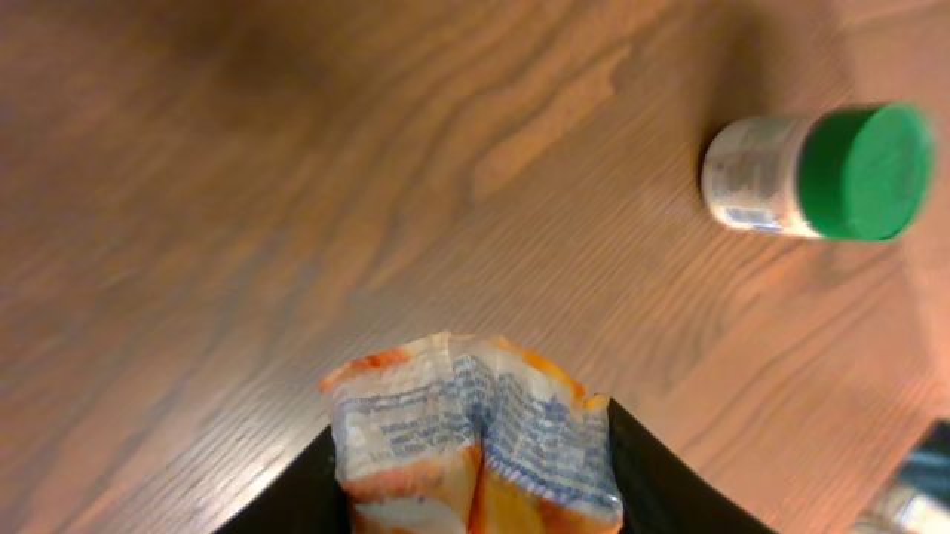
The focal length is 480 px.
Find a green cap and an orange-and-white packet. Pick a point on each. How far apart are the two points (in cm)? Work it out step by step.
Green cap: pixel (866, 162), depth ≈ 21.7 cm
Orange-and-white packet: pixel (469, 429), depth ≈ 7.2 cm
Offset in the image plane ≈ 19.4 cm
Depth offset = 21.7 - 7.2 = 14.5 cm
Distance = √(offset in the image plane² + depth offset²) = √(19.4² + 14.5²) = 24.2 cm
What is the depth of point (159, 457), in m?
0.207
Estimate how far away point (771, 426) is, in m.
0.359
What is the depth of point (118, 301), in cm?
19.2
